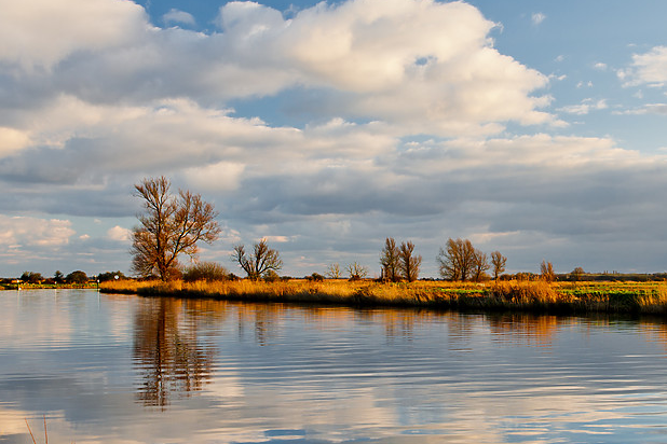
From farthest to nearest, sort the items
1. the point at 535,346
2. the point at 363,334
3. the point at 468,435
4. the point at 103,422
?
the point at 363,334, the point at 535,346, the point at 103,422, the point at 468,435

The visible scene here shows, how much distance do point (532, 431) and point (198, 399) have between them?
259 inches

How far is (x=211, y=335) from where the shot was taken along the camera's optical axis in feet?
96.4

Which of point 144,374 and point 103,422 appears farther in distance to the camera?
point 144,374

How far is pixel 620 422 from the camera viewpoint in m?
10.8

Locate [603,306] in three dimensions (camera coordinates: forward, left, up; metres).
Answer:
(38.56, -14.07, -4.42)

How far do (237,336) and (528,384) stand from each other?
15.2m

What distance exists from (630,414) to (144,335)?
21.4 metres

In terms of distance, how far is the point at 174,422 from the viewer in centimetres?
1205

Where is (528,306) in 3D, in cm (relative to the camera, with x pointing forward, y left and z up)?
(4201, -1093, -477)

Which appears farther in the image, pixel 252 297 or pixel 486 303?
pixel 252 297

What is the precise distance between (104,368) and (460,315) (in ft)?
78.7

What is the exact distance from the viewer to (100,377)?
57.9 ft

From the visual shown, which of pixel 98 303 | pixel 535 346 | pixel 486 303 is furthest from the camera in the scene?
pixel 98 303

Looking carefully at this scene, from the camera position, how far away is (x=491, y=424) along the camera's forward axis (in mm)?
11164

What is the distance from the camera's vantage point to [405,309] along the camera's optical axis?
4572 cm

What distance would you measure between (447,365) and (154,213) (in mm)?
64394

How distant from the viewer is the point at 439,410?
12504 mm

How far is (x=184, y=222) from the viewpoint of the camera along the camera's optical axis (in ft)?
262

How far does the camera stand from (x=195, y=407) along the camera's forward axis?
13466mm

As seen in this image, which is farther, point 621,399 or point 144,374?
point 144,374

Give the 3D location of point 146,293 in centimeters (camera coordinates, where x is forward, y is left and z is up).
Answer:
(7947, 1836, -735)

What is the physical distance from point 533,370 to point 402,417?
6.65 m
